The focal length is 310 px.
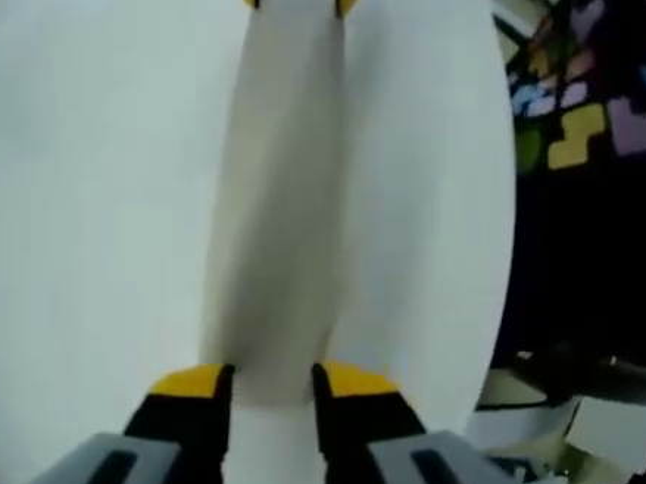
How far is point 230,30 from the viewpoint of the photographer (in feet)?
0.547

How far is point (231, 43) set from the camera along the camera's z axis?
0.542 ft

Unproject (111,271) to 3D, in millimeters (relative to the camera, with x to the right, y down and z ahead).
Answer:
(-116, 18, 141)

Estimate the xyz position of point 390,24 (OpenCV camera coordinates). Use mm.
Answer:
(57, -159, 184)

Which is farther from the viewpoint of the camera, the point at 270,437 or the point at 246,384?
the point at 270,437

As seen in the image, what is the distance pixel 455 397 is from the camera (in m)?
0.160

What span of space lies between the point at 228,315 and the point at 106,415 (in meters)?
0.117

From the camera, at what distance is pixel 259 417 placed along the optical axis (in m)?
0.144

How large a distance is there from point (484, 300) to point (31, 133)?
333mm

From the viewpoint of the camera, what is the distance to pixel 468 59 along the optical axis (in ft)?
0.623

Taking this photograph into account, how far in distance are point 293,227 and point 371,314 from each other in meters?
0.065

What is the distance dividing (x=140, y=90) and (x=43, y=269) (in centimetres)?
13.4

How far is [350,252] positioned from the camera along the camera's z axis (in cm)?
16.0

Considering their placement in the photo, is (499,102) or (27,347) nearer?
(27,347)

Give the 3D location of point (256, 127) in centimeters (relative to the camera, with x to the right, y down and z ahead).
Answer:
(-2.9, -5.2, 13.1)

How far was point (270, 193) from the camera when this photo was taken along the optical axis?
0.424ft

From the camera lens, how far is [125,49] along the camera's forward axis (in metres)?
0.155

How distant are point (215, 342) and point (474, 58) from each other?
262 millimetres

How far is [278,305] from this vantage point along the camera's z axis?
0.126 m
